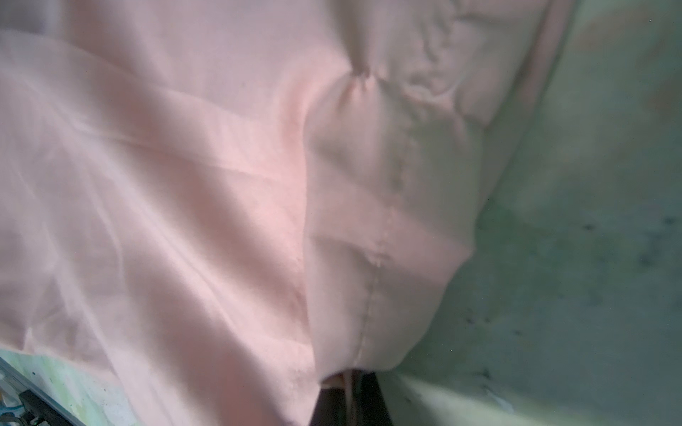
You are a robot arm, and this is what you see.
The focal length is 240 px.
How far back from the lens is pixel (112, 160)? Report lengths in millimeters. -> 93 millimeters from the camera.
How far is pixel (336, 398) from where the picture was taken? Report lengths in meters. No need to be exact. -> 0.07 meters or so.
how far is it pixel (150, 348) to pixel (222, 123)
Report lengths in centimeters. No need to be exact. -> It comes to 11 centimeters.
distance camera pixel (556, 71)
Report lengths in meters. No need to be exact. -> It's 0.06 meters away.
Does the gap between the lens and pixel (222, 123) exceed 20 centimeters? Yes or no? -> No
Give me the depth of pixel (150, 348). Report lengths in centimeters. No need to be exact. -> 11 centimeters.
